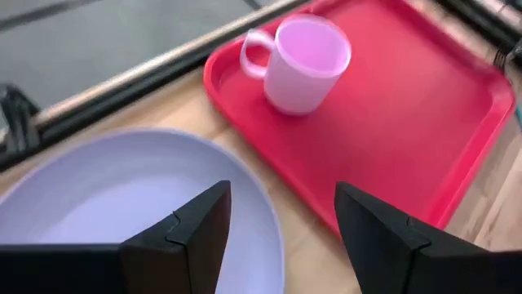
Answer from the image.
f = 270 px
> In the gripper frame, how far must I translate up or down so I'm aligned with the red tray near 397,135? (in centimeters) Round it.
The gripper should go 5 centimeters down.
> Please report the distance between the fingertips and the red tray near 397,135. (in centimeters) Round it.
The red tray near 397,135 is 33 centimeters away.
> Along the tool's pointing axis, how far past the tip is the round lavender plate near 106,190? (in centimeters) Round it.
14 centimeters forward.
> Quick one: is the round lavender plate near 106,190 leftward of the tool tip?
Yes.
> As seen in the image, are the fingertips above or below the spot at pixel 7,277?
The fingertips appear above the spot at pixel 7,277 in the image.
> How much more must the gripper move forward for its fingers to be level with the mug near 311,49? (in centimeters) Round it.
The mug near 311,49: 25 centimeters.
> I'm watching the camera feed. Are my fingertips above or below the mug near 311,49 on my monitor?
The fingertips appear below the mug near 311,49 in the frame.
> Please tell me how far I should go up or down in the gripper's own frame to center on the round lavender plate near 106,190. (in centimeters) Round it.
It's 8 centimeters down in the gripper's frame.
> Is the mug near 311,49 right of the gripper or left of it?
Confirmed: right.
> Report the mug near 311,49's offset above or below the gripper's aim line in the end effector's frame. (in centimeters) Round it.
It's 6 centimeters up in the gripper's frame.
